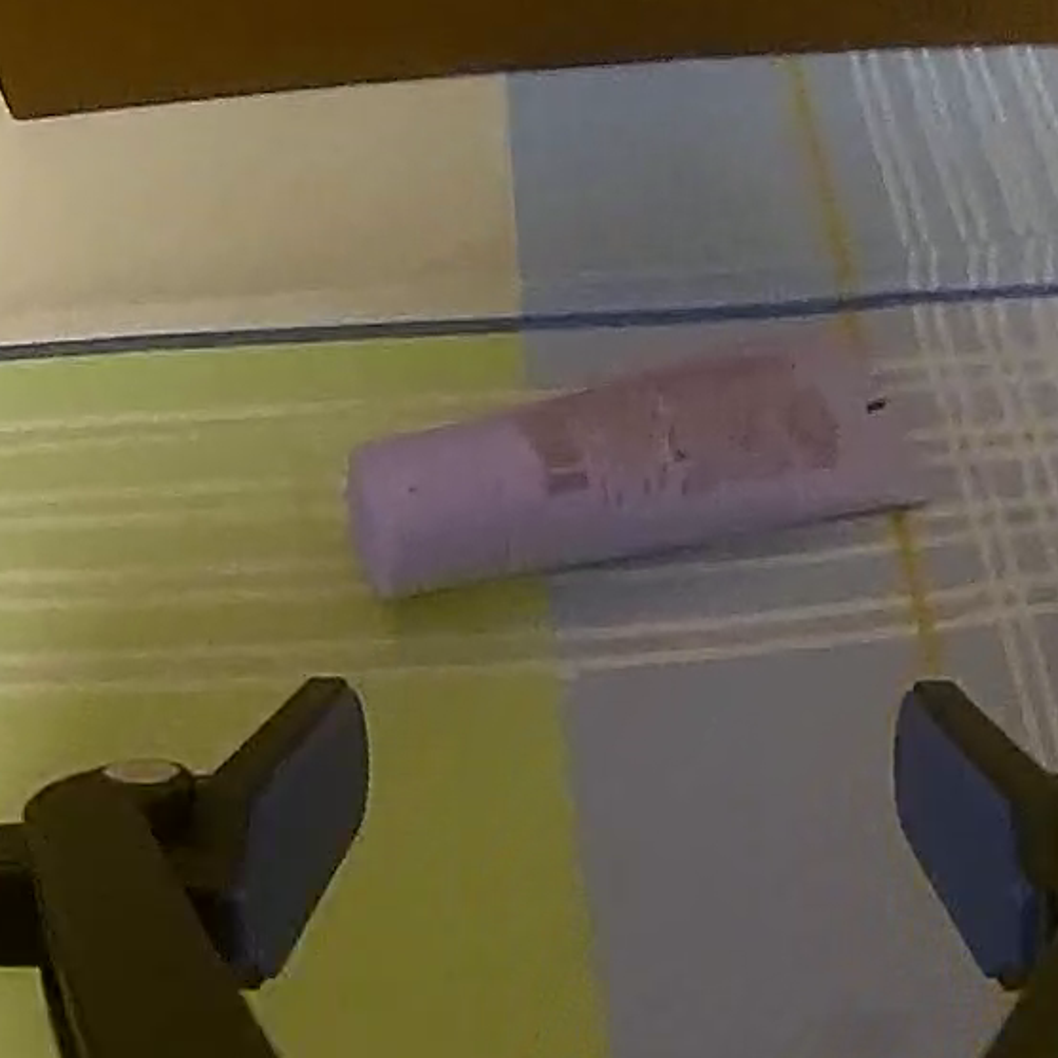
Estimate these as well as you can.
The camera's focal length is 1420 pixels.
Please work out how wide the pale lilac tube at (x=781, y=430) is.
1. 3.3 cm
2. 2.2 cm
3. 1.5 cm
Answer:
1
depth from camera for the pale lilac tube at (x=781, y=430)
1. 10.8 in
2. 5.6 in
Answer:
1
